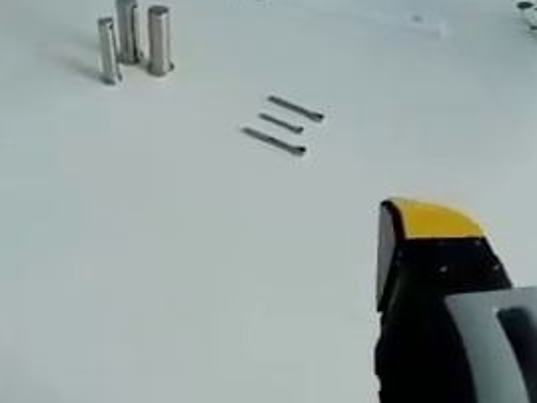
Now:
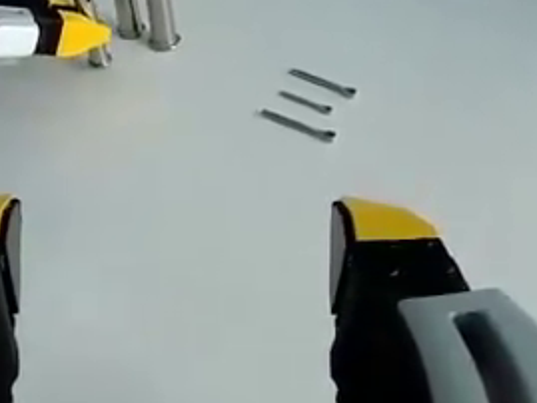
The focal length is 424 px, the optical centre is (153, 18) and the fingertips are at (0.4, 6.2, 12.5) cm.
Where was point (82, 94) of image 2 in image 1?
[90, 108]
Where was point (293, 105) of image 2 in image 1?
[270, 125]
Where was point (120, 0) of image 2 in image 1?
[124, 30]
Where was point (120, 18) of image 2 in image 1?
[123, 46]
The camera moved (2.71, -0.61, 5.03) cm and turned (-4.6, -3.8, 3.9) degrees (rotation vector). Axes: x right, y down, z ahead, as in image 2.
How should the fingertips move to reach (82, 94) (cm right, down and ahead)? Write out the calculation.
In image 1: (90, 108)
Lens distortion: small
With the camera's turn undone = (90, 108) rotated by (4.6, 3.8, -3.9) degrees = (124, 75)
Disparity in x = 124 - 82 = 42 px
Pixels from centre = 124 - 153 = -29 px
Depth = (focal length * move right - pixels from centre * move ahead) / disparity = (424 * 2.71 - (-29) * 5.03) / 42 = (1149.04 - (-145.87)) / 42 = 1294.91 / 42 = 30.8 cm
Right of the camera: about -5.3 cm
Down from the camera: about 5.7 cm
From the fingertips = (right, down, depth) - fingertips = (-5.3, 5.7, 30.8) - (0.4, 6.2, 12.5) = (-5.7, -0.5, 18.3) cm
Between the fingers? no
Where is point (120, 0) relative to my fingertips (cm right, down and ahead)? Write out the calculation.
In image 1: (124, 30)
Lens distortion: small
With the camera's turn undone = (124, 30) rotated by (4.6, 3.8, -3.9) degrees = (152, -3)
Disparity in x = 152 - 120 = 32 px
Pixels from centre = 152 - 153 = -1 px
Depth = (focal length * move right - pixels from centre * move ahead) / disparity = (424 * 2.71 - (-1) * 5.03) / 32 = (1149.04 - (-5.03)) / 32 = 1154.07 / 32 = 36.1 cm
Right of the camera = (x - centre x) * depth / focal length = (120 - 153) * 36.1 / 424 = -2.8 cm
Down from the camera = (y - centre y) * depth / focal length = (0 - 18) * 36.1 / 424 = -1.5 cm
From the fingertips = (right, down, depth) - fingertips = (-2.8, -1.5, 36.1) - (0.4, 6.2, 12.5) = (-3.2, -7.7, 23.6) cm
Between the fingers? no
